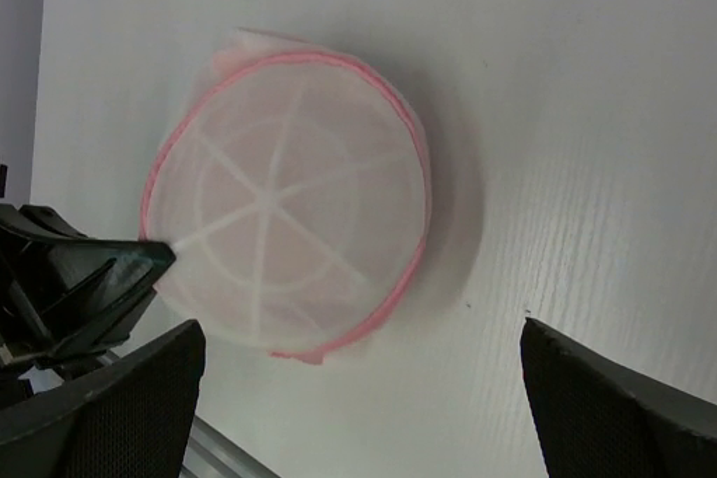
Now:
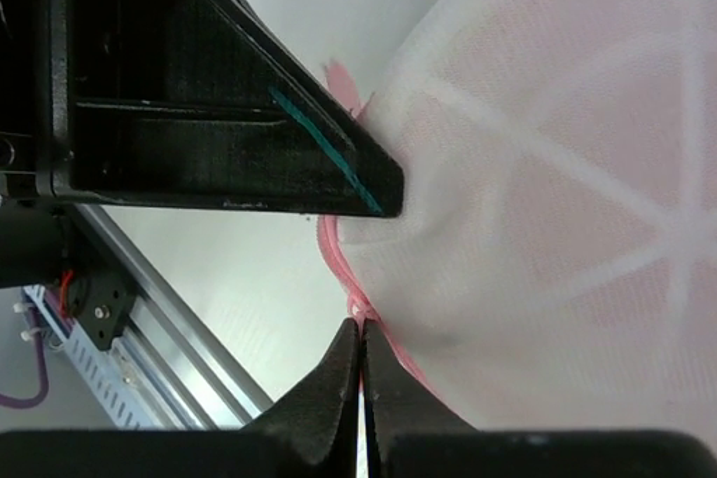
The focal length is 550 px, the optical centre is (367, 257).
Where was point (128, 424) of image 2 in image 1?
out of view
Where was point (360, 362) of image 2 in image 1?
on the gripper
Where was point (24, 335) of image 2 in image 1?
out of view
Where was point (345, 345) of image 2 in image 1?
on the gripper
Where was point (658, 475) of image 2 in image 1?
on the gripper
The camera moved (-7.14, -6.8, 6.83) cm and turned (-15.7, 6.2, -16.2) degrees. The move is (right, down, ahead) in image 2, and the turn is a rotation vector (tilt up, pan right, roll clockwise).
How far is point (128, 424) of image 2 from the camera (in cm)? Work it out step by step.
In image 1: out of view, so can't triangulate
Estimated depth: about 42.3 cm
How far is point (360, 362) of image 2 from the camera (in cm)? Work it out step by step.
In image 1: it moves with the camera, so can't triangulate
Estimated depth: about 11.8 cm
